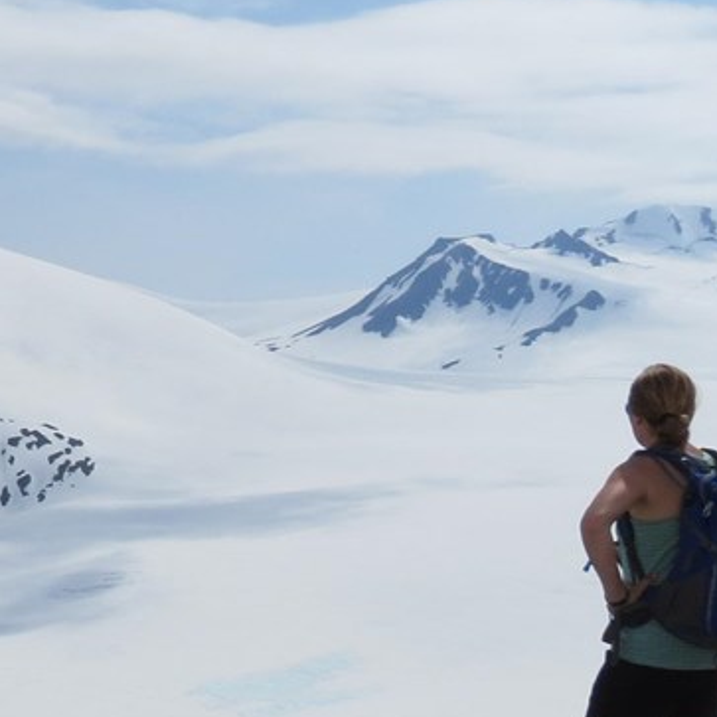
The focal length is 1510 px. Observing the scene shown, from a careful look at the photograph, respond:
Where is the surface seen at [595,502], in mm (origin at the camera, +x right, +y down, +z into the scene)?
(1113, 682, 7157)

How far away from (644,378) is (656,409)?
16cm

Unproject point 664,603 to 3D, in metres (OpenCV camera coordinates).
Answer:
(1.46, 1.17, 7.26)

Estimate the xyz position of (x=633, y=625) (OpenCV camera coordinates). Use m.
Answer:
(1.33, 1.30, 7.37)

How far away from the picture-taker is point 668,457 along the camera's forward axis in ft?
24.1

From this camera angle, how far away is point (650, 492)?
727 centimetres

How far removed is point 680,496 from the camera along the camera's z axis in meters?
7.32

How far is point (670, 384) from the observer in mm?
7436

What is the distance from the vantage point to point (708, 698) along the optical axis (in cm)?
746

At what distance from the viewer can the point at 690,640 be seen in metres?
7.26

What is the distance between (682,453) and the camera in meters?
7.38

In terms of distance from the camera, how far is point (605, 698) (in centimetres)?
741

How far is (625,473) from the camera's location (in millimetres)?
7232
